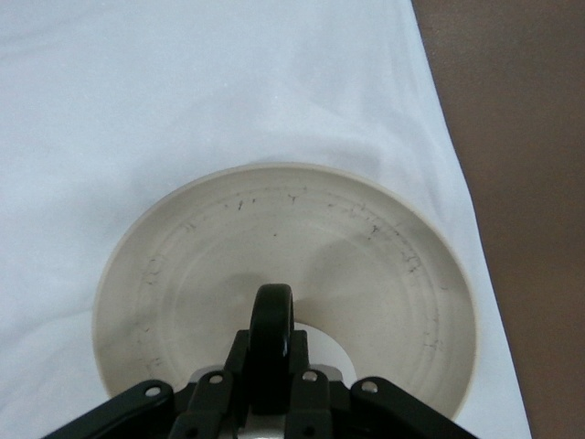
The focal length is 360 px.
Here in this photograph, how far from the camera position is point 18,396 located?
0.27 metres

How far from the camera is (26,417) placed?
10.65 inches

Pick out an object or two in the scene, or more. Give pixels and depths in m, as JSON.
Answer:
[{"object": "handle", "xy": [272, 315], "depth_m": 0.161}, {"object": "ridged plate", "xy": [274, 234], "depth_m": 0.221}]

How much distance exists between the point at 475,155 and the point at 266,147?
12.5 cm

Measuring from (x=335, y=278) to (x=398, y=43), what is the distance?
143 millimetres

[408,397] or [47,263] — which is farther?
[47,263]

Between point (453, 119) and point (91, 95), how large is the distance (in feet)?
0.70

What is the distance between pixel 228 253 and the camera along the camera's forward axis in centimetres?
22.6

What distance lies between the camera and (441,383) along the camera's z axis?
230 mm

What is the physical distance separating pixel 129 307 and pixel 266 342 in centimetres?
12.8

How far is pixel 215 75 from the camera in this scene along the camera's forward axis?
0.666 ft

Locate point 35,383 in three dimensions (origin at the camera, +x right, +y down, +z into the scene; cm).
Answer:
(-19.4, 12.2, 26.2)

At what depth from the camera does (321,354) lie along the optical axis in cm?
22.7

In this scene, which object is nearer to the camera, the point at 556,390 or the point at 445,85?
the point at 445,85

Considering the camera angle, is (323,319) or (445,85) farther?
(323,319)

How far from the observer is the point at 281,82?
202 mm

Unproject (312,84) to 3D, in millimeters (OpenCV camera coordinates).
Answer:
(10, -78, 202)

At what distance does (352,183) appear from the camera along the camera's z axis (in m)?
0.21
